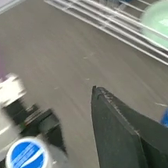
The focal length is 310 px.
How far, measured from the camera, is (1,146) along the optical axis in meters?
0.24

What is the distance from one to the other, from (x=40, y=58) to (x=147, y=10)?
262 millimetres

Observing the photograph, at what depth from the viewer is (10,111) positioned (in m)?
0.25

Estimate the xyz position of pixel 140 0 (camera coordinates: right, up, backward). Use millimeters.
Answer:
(137, 207, -767)

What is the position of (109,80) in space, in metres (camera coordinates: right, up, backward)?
(0.054, 0.008, -0.689)

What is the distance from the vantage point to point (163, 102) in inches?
26.19

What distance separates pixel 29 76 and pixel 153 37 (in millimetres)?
283

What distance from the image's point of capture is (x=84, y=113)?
0.66m

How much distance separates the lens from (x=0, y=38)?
2.451 feet

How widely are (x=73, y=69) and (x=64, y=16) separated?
6.07 inches

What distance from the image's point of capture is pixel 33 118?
27.2 centimetres

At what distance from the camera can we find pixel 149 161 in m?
0.08

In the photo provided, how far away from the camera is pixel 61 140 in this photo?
31.9cm

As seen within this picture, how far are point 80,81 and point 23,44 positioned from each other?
171 mm

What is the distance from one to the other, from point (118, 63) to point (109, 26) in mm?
99

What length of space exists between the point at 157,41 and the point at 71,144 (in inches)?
10.70

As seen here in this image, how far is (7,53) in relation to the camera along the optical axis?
72.6cm

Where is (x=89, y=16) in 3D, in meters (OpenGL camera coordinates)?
(0.013, 0.168, -0.763)
